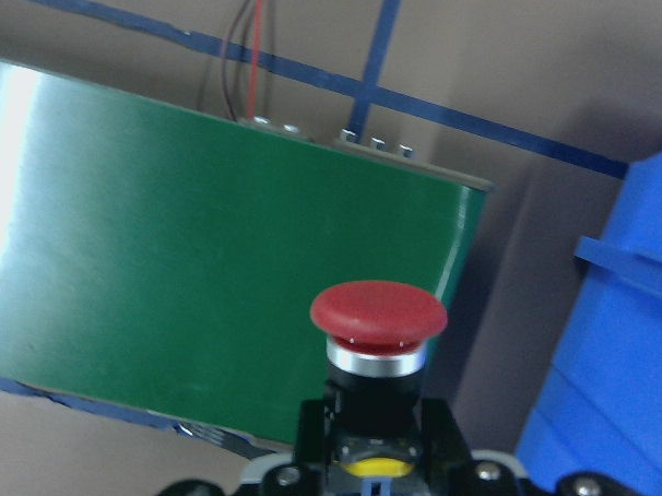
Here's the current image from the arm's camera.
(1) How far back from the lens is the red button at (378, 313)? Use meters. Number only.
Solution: 0.143
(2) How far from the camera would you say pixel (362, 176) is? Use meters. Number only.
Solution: 0.236
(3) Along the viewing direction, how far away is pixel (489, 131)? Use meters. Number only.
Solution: 0.304
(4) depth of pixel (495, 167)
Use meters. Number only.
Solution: 0.309
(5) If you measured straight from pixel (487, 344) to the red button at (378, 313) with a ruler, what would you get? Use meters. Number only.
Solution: 0.214
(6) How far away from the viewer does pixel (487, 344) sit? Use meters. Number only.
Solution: 0.332
